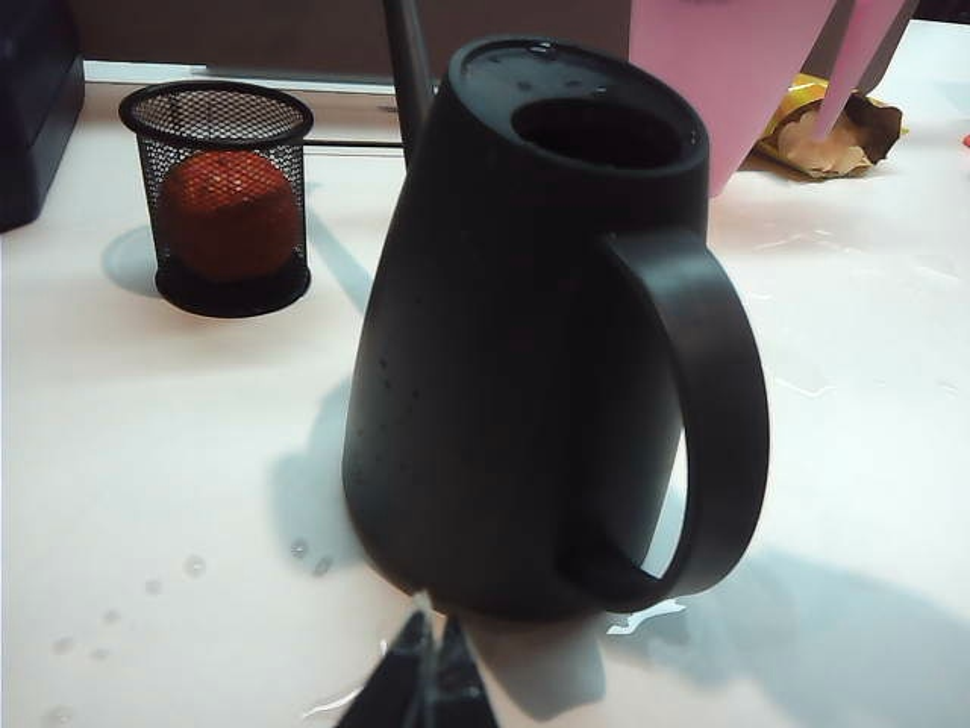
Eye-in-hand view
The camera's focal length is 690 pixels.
**Question:** is the kettle farther from the camera than the orange ball or closer? one word please
**Answer:** closer

**Question:** Compared to the kettle, is the orange ball more to the left or to the right in this photo?
**Answer:** left

**Question:** Which direction in the image, down or up, should the orange ball be moved toward the kettle?
**Answer:** down

